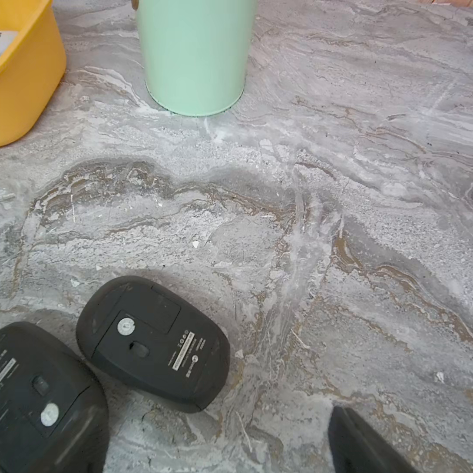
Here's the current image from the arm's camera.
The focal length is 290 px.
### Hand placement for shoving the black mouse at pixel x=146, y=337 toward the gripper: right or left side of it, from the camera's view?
left

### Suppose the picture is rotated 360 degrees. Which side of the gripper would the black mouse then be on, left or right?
left

